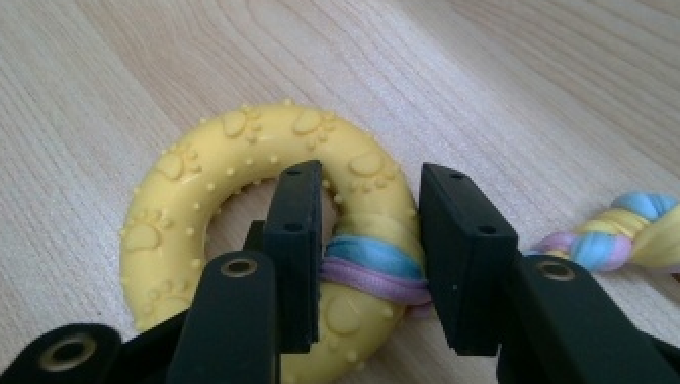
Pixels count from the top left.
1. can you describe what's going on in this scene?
a dark two-fingered gripper is positioned around one side of a bumpy yellow ring with raised paw prints. strips of blue, purple and yellow fabric wrap around the ring, and a twisted piece in similar colours lies off to the right. everything sits on a pale wood-grain surface.
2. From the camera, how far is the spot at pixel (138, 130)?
Roughly 132 millimeters
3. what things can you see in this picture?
yellow ring, colourful twisted fabric, dark gripper, wood-grain surface
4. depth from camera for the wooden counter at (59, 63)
Roughly 142 millimeters
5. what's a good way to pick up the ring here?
pinch one side of the band
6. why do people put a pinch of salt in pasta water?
it seasons the pasta as it cooks so it doesn't taste bland.
